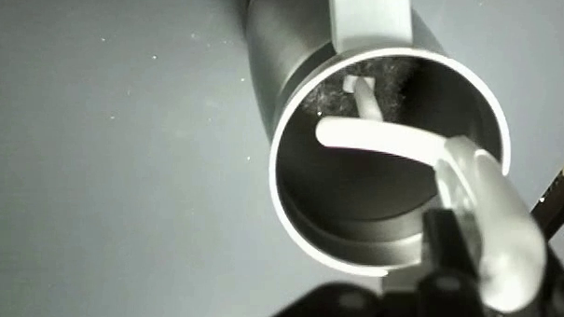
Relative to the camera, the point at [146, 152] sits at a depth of 47.0 cm.
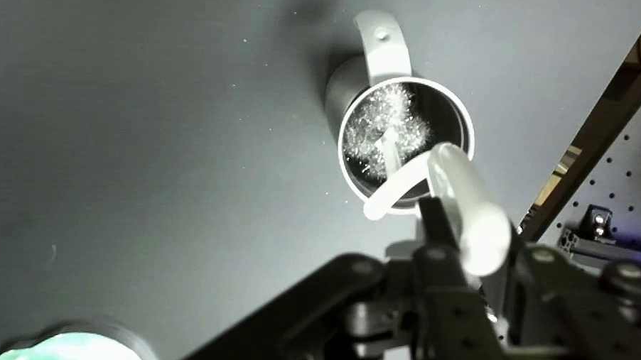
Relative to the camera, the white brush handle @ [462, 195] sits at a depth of 15.4 cm.
